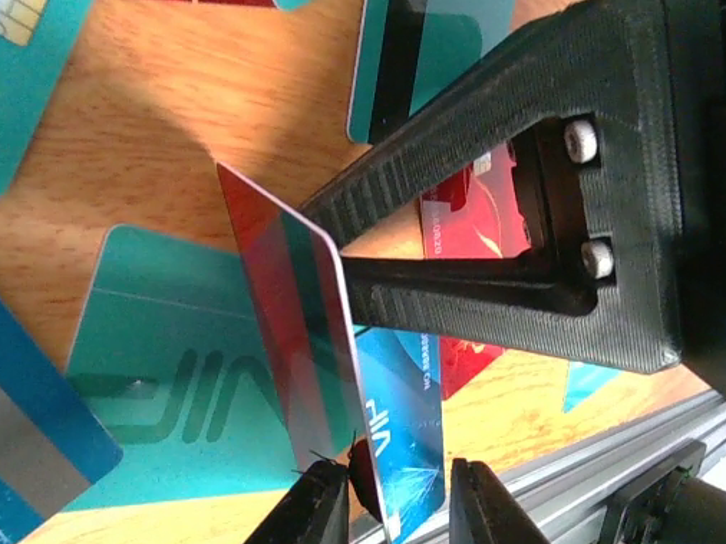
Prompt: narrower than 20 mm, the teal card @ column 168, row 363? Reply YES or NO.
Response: NO

